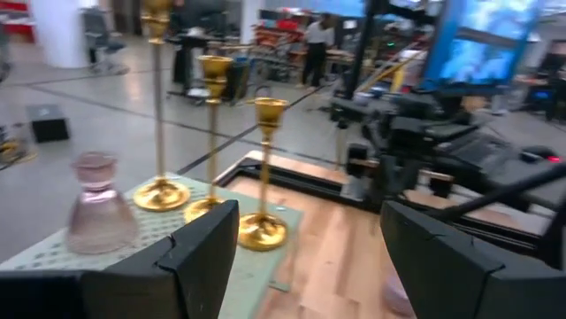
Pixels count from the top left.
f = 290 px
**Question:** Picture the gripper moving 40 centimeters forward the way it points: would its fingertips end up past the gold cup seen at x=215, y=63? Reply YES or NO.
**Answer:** YES.

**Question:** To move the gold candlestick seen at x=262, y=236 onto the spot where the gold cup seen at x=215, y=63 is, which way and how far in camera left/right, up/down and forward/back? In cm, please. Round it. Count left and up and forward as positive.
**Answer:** [+4, +18, -4]

